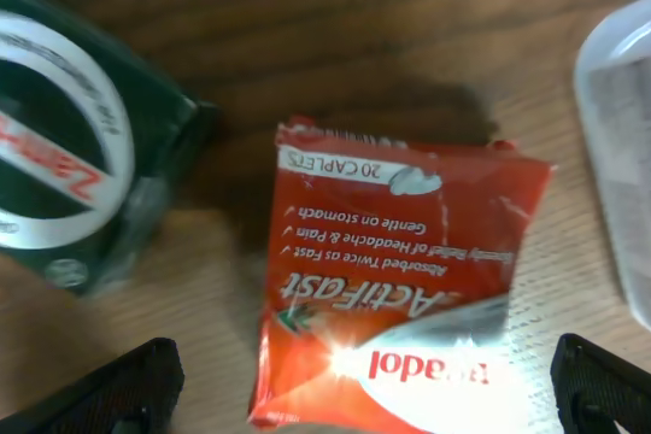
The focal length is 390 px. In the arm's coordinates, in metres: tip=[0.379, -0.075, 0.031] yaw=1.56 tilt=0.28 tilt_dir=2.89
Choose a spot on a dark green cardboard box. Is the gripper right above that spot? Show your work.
Dark green cardboard box: pixel (77, 144)
Going straight down, the gripper lands at: (351, 344)
Gap right in the picture ≈ -0.068 m
Gap up in the picture ≈ 0.050 m
Picture right, in the arm's axes = (cos(yaw), sin(yaw)) = (cos(1.56), sin(1.56)) = (0.011, 1.000)
Picture up, in the arm's axes = (-sin(yaw), cos(yaw)) = (-1.000, 0.011)
Move = gap right × picture right + gap up × picture up = -0.068 × (0.011, 1.000) + 0.050 × (-1.000, 0.011) = (-0.051, -0.067) m
Target = tip + move = (0.379, -0.075) + (-0.051, -0.067) = (0.328, -0.142) m
Length of the move = √((-0.051)² + (-0.067)²) = 0.084 m
Lined up (within 0.02 m)? 0.084 ≥ 0.02, so no
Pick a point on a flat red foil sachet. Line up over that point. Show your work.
Flat red foil sachet: pixel (389, 277)
Going straight down, the gripper lands at: (351, 344)
Gap right in the picture ≈ 0.009 m
Gap up in the picture ≈ 0.018 m
Picture right, in the arm's axes = (cos(yaw), sin(yaw)) = (cos(1.56), sin(1.56)) = (0.011, 1.000)
Picture up, in the arm's axes = (-sin(yaw), cos(yaw)) = (-1.000, 0.011)
Move = gap right × picture right + gap up × picture up = 0.009 × (0.011, 1.000) + 0.018 × (-1.000, 0.011) = (-0.018, 0.009) m
Target = tip + move = (0.379, -0.075) + (-0.018, 0.009) = (0.361, -0.066) m
Length of the move = √((-0.018)² + 0.009²) = 0.02012 m
Lined up before the move (within 0.02 m)? 0.02012 ≥ 0.02, so no
